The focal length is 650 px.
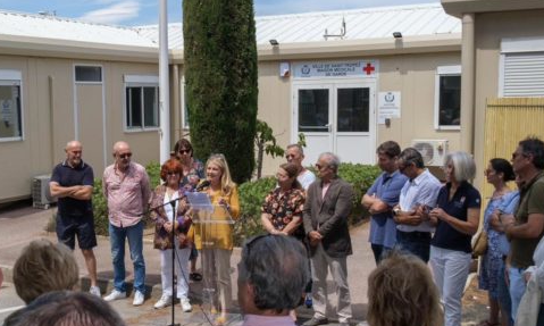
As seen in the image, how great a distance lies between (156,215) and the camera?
715cm

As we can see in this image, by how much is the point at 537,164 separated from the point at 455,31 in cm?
1210

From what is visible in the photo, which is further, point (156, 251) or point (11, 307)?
point (156, 251)

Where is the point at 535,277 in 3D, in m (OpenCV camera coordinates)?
(1.73, 0.75, 4.31)

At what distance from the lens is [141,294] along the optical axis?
7502 mm

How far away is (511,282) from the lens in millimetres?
4934

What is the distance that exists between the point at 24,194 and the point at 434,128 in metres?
9.07

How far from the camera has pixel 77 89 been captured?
14639 mm

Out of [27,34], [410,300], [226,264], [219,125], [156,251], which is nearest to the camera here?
[410,300]

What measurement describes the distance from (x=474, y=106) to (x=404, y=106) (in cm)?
677

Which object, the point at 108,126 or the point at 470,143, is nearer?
the point at 470,143

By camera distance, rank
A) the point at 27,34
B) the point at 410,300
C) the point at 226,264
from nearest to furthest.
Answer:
1. the point at 410,300
2. the point at 226,264
3. the point at 27,34

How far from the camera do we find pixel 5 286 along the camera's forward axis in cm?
844

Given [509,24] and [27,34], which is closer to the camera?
[509,24]

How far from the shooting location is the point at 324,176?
640cm

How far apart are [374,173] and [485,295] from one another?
6034mm

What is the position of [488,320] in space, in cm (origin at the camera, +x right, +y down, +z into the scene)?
(210, 153, 634)

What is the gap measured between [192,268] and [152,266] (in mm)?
909

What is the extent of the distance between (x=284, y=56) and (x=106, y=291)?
9428 mm

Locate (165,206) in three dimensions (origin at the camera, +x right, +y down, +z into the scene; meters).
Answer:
(-1.18, 0.48, 7.17)

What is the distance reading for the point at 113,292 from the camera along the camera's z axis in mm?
7651

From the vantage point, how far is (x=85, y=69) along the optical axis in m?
14.9

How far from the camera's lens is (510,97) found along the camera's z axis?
804cm
